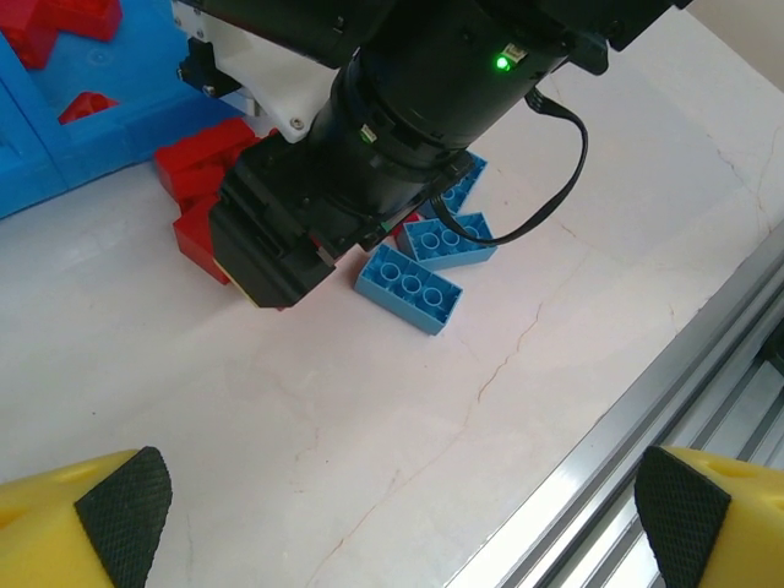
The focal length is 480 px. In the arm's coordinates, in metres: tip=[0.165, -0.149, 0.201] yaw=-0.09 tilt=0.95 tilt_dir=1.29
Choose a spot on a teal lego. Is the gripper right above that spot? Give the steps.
Teal lego: pixel (410, 288)
Where the gripper would land: (311, 518)
Error right in the image ≈ 0.055 m
Error up in the image ≈ 0.138 m
Image right, in the arm's axes = (cos(yaw), sin(yaw)) = (cos(-0.09), sin(-0.09)) = (0.996, -0.090)
Image up, in the arm's axes = (-sin(yaw), cos(yaw)) = (0.090, 0.996)
Move = error right × image right + error up × image up = 0.055 × (0.996, -0.090) + 0.138 × (0.090, 0.996) = (0.067, 0.132) m
Goal = tip + move = (0.165, -0.149) + (0.067, 0.132) = (0.232, -0.017) m
Distance to move = √(0.067² + 0.132²) = 0.148 m
Lined up (within 0.02 m)? 0.148 ≥ 0.02, so no
